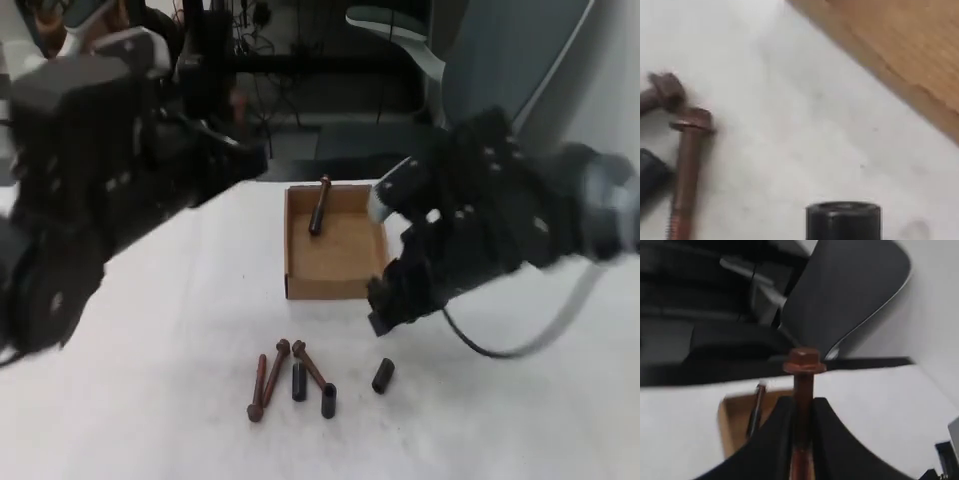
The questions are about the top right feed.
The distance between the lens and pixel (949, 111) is 194 millimetres.
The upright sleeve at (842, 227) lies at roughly 109 millimetres from the camera.
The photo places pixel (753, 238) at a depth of 219 millimetres.
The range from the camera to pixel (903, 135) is 223 millimetres.
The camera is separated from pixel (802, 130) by 230 millimetres.
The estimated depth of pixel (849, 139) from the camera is 226 millimetres.
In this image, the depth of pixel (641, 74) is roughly 251 millimetres.
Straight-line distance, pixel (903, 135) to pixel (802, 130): 46 millimetres.
